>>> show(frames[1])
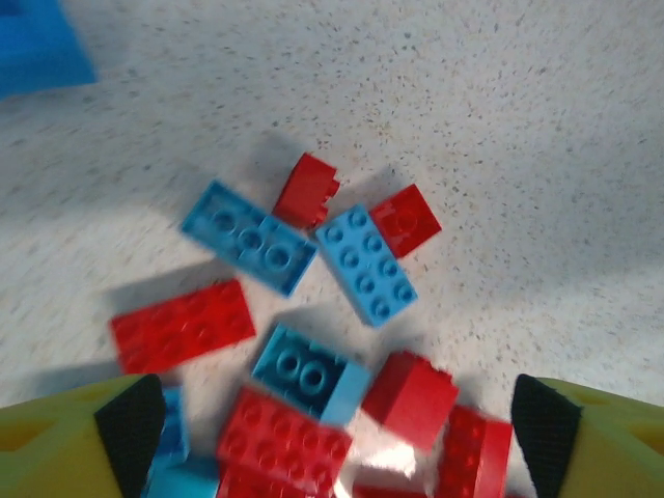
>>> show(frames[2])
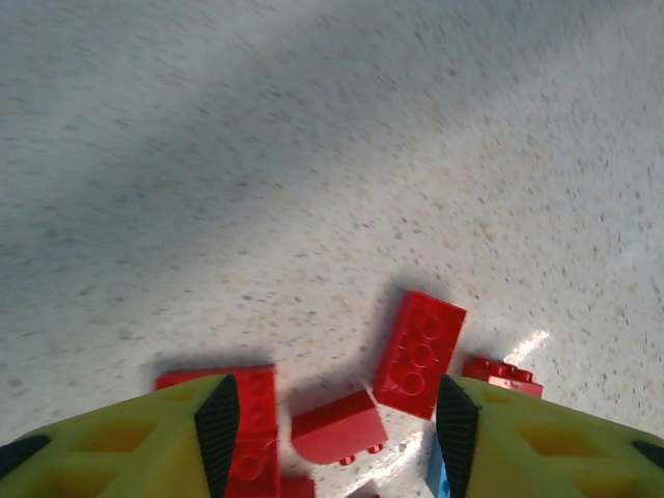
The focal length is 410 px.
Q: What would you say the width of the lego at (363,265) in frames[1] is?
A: Approximately 3.3 cm.
